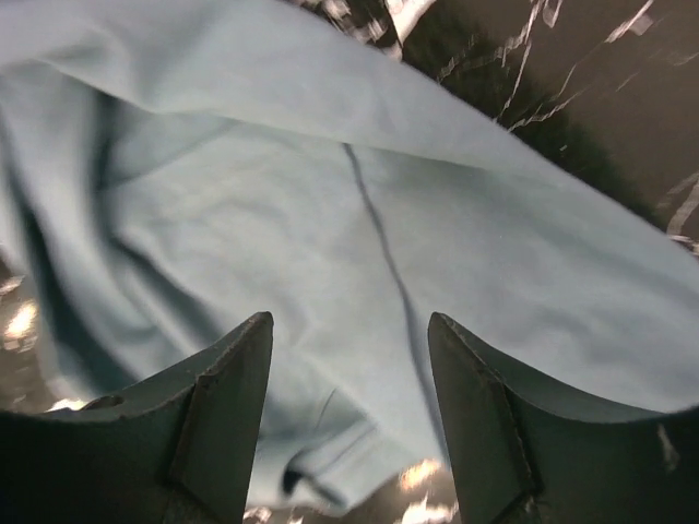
depth of the shirt near (328, 218)

about 205 millimetres

What depth would a depth sensor at the camera report for point (544, 188)?

about 176 millimetres

Tell me the distance between point (544, 188) and the shirt near (328, 218).

about 96 millimetres

camera to point (85, 371) distance pls

about 220 millimetres

Camera-to-point (466, 84) range?

about 176 millimetres

